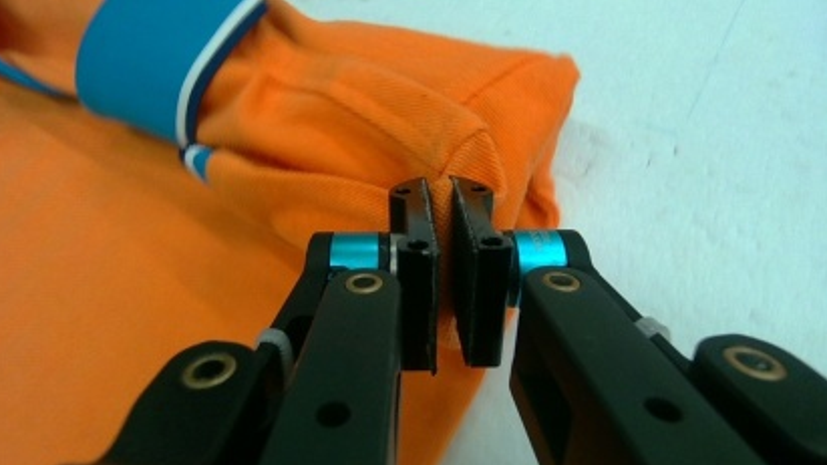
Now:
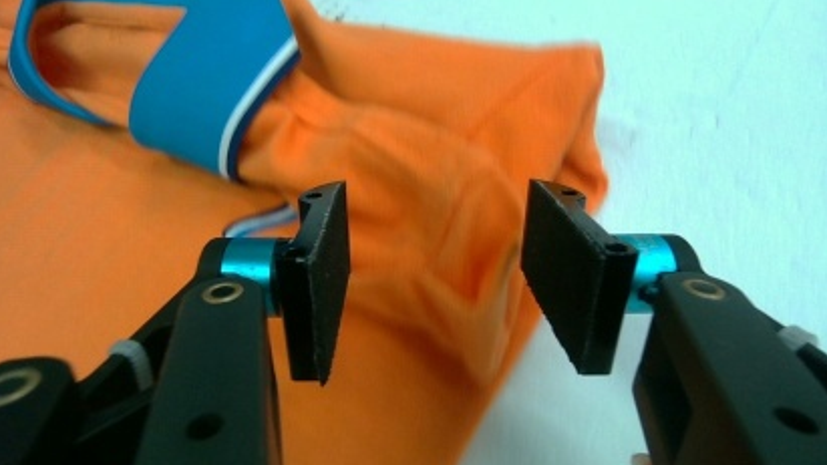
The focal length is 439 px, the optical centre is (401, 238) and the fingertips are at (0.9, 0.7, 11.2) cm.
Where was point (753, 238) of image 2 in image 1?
[711, 281]
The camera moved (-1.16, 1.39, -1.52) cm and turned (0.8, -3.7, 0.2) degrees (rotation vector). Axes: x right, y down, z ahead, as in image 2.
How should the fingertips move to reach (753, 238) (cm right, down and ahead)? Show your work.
Match in image 1: (711, 281)
Lens distortion: small
With the camera's turn undone = (711, 281) rotated by (-0.8, 3.7, -0.2) degrees = (756, 288)
Disparity in y = 288 − 238 = 50 px
Pixels from centre = 288 − 238 = 50 px
Depth = (focal length × move down − pixels from centre × move ahead) ÷ disparity = (439 × 1.39 − 50 × (-1.52)) ÷ 50 = (610.21 − (-76)) ÷ 50 = 686.21 ÷ 50 = 13.7 cm
Right of the camera = (x − centre x) × depth ÷ focal length = (753 − 401) × 13.7 ÷ 439 = 11.0 cm
Down from the camera = (y − centre y) × depth ÷ focal length = (238 − 238) × 13.7 ÷ 439 = 0.0 cm
From the fingertips = (right, down, depth) − fingertips = (11.0, 0.0, 13.7) − (0.9, 0.7, 11.2) = (10.1, -0.7, 2.5) cm
Between the fingers? no
